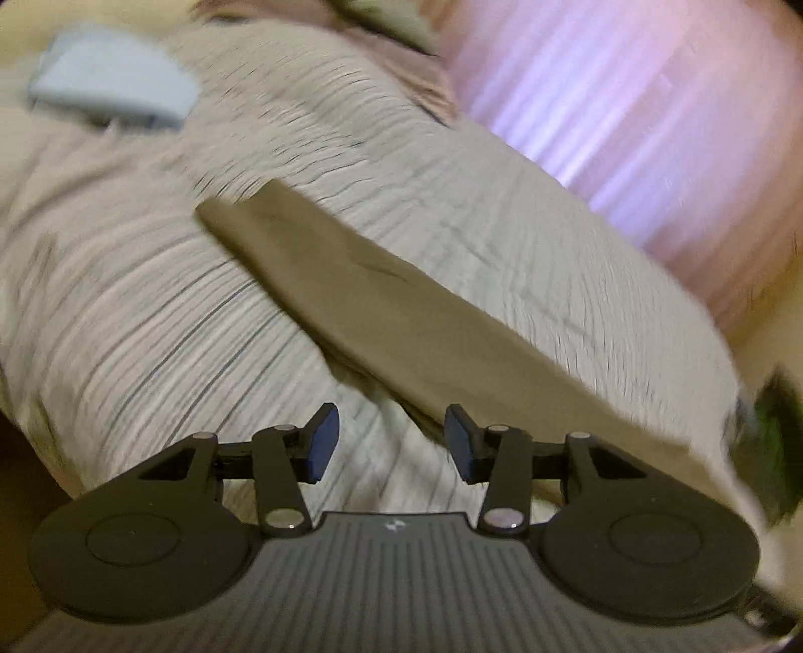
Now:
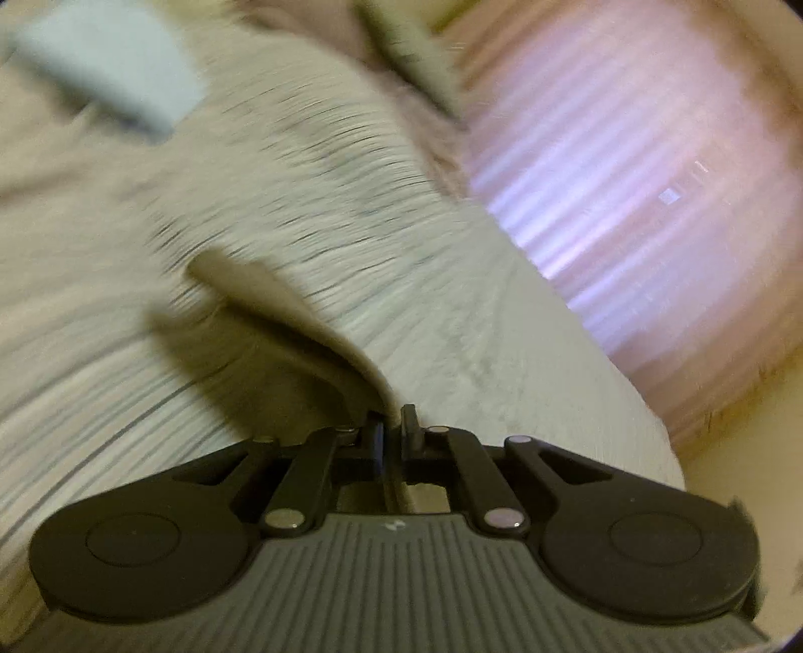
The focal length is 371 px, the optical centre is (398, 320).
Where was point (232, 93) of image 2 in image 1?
[222, 82]
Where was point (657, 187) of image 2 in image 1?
[650, 76]
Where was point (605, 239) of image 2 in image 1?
[612, 134]
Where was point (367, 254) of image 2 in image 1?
[362, 172]
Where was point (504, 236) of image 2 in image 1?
[509, 148]
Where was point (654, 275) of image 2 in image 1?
[669, 161]
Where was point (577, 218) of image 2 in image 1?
[580, 119]
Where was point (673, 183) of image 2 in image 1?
[665, 71]
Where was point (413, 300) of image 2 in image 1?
[409, 199]
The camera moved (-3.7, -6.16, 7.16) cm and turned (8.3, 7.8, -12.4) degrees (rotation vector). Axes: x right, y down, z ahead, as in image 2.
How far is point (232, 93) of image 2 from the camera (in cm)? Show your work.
Same point in image 1: (222, 82)
Lens distortion: too large to triangulate
Depth by eye ≈ 37.9 cm
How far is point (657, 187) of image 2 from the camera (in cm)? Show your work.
Same point in image 1: (650, 76)
Lens distortion: too large to triangulate
Depth by eye ≈ 142.2 cm
